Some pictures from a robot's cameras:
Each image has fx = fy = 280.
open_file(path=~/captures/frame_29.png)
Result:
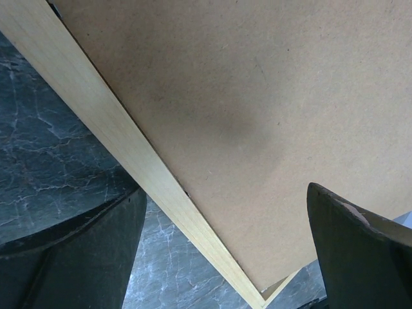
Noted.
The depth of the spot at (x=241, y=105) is 14.4 cm.
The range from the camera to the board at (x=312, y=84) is 15.1 cm.
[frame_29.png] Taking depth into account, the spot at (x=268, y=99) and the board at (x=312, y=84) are 2.7 cm apart.
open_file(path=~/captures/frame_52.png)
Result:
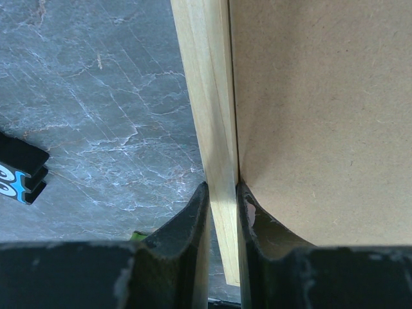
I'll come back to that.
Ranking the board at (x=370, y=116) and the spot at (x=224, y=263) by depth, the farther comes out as the spot at (x=224, y=263).
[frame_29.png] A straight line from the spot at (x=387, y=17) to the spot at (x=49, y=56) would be 16.4 cm long.
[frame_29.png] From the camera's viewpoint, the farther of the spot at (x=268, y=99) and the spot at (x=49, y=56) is the spot at (x=268, y=99).
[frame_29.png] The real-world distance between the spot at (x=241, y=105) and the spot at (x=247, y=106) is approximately 0.3 cm.
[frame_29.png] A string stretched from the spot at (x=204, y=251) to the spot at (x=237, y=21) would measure 15.1 cm.
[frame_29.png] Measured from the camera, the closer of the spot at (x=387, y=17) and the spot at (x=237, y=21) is the spot at (x=237, y=21).
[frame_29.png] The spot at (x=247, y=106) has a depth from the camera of 14.5 cm.
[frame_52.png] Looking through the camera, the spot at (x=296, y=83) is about 10.5 cm away.
